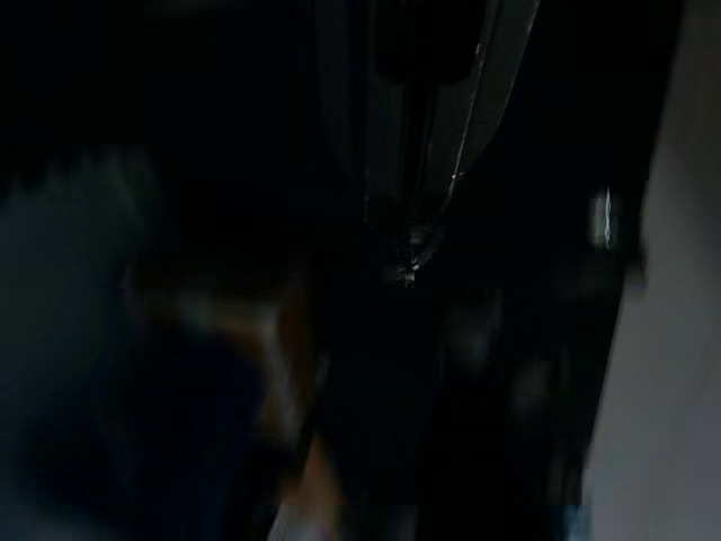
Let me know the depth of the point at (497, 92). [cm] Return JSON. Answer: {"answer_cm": 7.2}
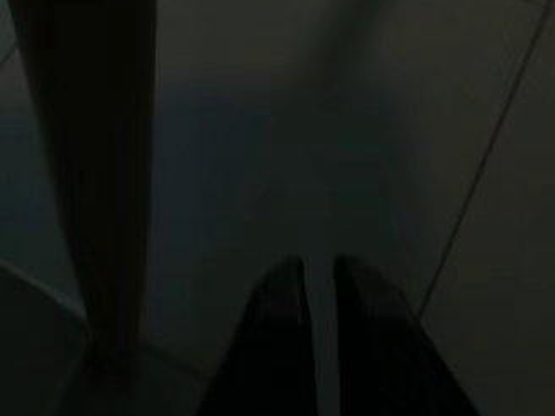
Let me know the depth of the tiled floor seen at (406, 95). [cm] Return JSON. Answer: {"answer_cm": 82.8}
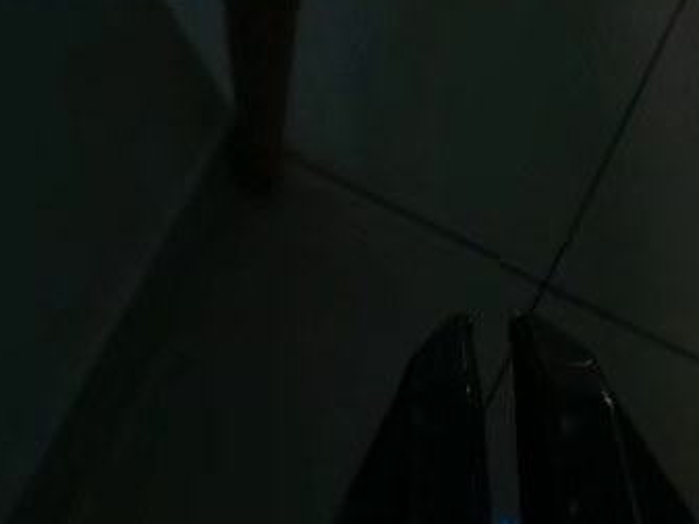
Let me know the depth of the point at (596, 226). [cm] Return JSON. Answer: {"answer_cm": 70.8}
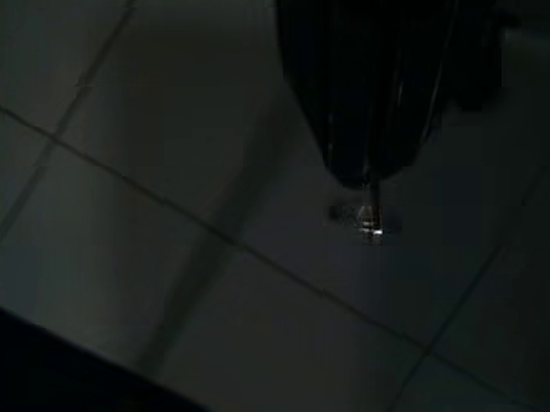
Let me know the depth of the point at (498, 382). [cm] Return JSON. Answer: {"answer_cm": 75.2}
